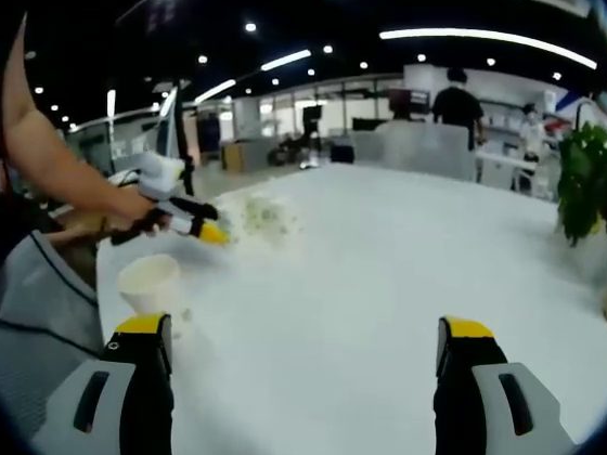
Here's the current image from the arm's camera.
What distance separates the spot at [149, 168] from the camera? Measure in metres. 0.29 m
The spot at [132, 126] is how far from the camera? Measure in metres. 4.01 m
the camera and the spot at [422, 104] more than 1 m apart? yep
Is the spot at [301, 78] farther from the camera than the spot at [414, 51]? yep
How far away does the spot at [418, 314] sit from the point where this was shot? Measure in metres. 0.24 m
Find the depth of the spot at [202, 101]. Measure in metres. 4.66 m
If you stretched a string from the spot at [418, 314] straight to the spot at [202, 101], how long would it be? Measure in metres. 6.08 m
In the actual world, the spot at [414, 51] is how far from the spot at [301, 78]? Measure in metres. 2.84 m
